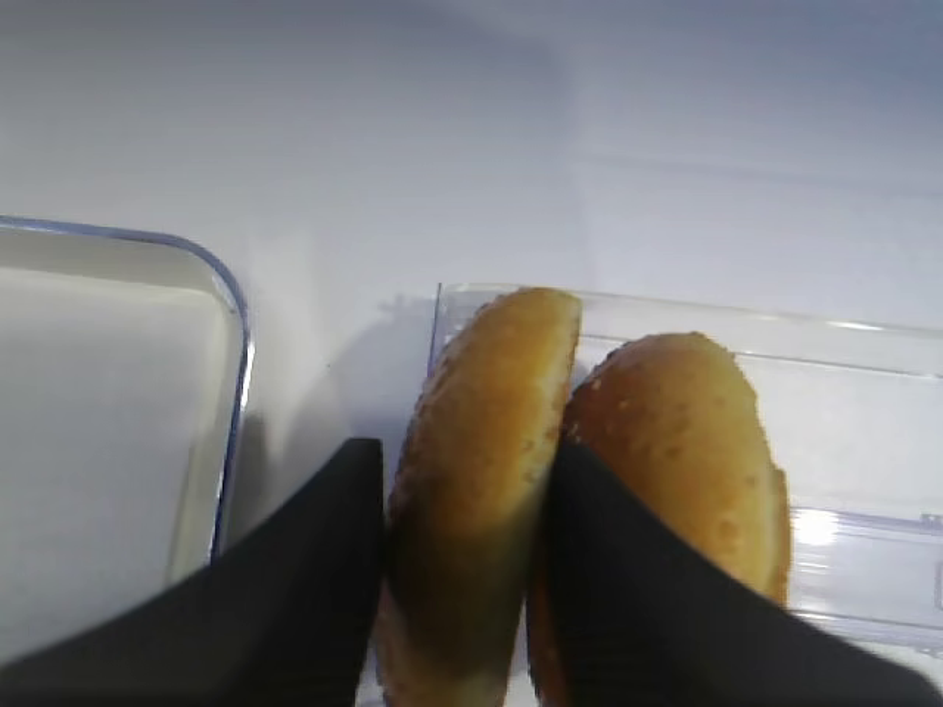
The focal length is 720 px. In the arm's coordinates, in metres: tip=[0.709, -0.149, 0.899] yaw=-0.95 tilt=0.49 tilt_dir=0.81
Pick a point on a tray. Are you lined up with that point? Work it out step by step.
Tray: at (125, 342)
Going straight down, the gripper lands at: (472, 478)
Gap right in the picture: about -0.114 m
Gap up in the picture: about 0.030 m
Picture right, in the arm's axes = (cos(yaw), sin(yaw)) = (cos(-0.95), sin(-0.95)) = (0.582, -0.813)
Picture up, in the arm's axes = (-sin(yaw), cos(yaw)) = (0.813, 0.582)
Move = gap right * picture right + gap up * picture up = -0.114 * (0.582, -0.813) + 0.030 * (0.813, 0.582) = (-0.042, 0.110) m
Target = tip + move = (0.709, -0.149) + (-0.042, 0.110) = (0.667, -0.039) m
Distance to move = sqrt((-0.042)^2 + 0.110^2) = 0.118 m
Lined up (within 0.02 m)? 0.118 >= 0.02, so no
